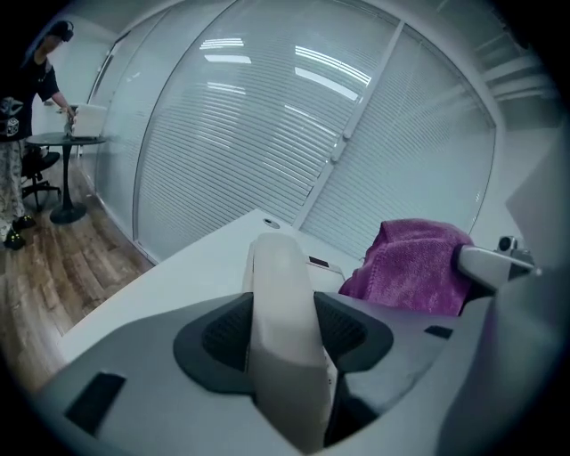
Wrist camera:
line length point <201, 200> to point <203, 199> (millimeters): 13
camera depth of point <337, 154> (millimeters): 471
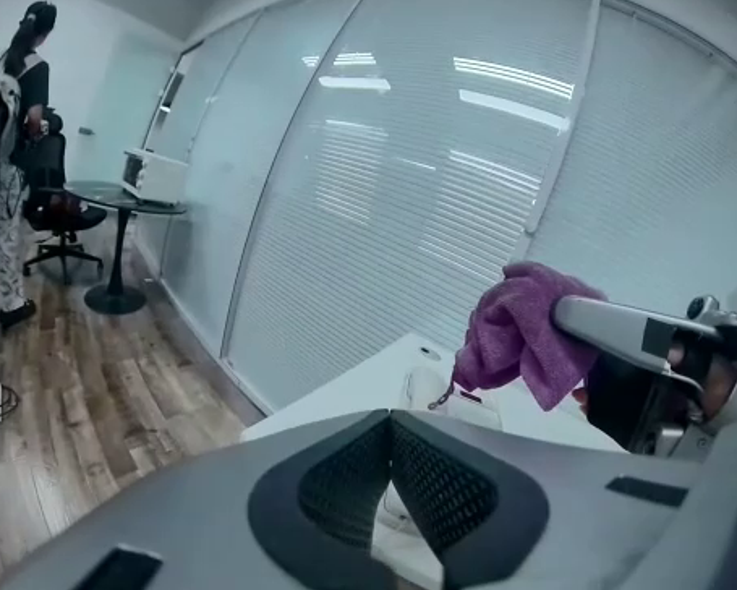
line length the white desk at <340, 397> to the purple cloth at <512, 334> (millimeters): 272
camera depth of the white desk at <340, 397> (millimeters): 353
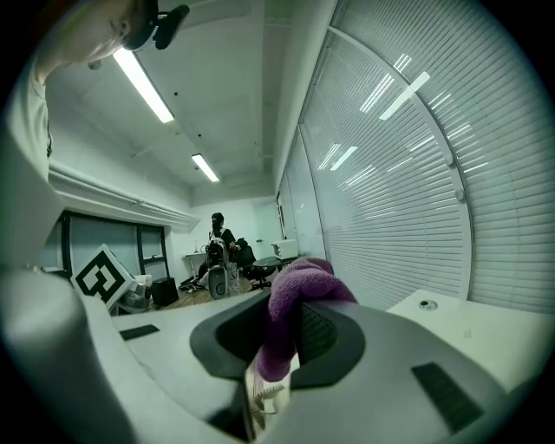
line length point <179, 282> to the cloth at <294, 295> (millimeters): 4422
camera depth of the cloth at <294, 295> (millimeters): 81
